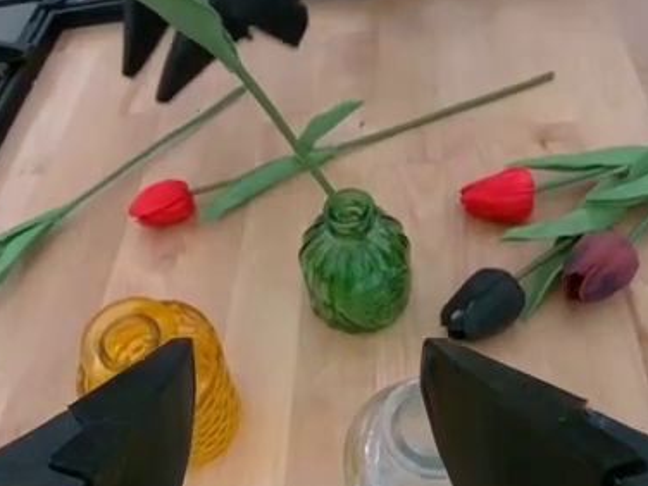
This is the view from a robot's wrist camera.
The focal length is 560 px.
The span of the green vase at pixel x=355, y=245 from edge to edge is 2.4 inches.
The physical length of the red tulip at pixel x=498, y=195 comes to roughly 1.7 inches.
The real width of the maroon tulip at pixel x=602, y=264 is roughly 1.3 inches.
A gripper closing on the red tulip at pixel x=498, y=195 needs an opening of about 1.1 inches.
